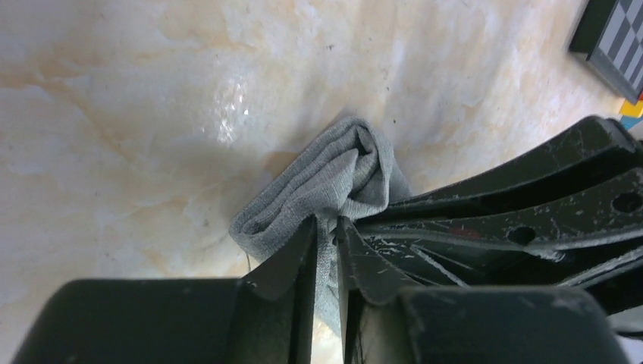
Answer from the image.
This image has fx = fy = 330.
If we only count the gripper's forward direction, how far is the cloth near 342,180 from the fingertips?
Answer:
About 0.8 centimetres along the axis.
